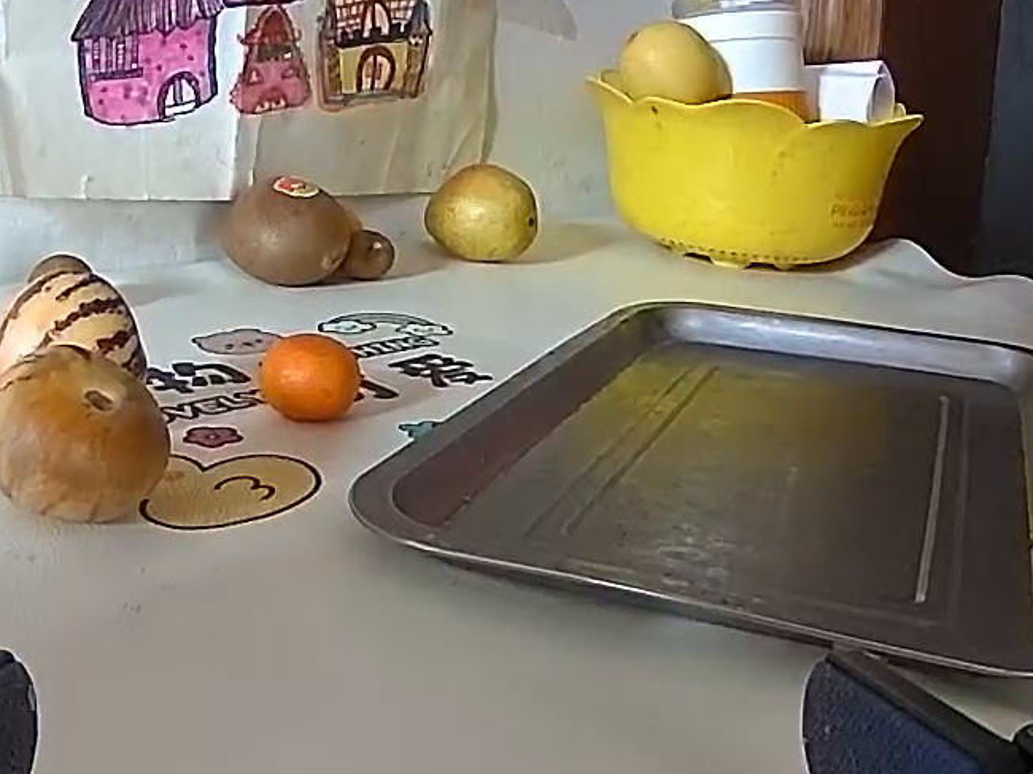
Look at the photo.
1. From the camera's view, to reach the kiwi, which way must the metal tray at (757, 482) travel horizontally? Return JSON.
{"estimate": "left"}
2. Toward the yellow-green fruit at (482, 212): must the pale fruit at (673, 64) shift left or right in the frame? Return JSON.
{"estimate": "left"}
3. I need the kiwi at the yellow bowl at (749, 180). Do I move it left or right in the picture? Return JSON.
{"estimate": "right"}
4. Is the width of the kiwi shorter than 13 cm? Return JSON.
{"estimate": true}
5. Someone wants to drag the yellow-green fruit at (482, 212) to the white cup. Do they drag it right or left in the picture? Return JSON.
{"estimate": "right"}
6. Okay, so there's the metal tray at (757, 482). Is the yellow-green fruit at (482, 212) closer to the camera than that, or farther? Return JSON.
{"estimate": "farther"}
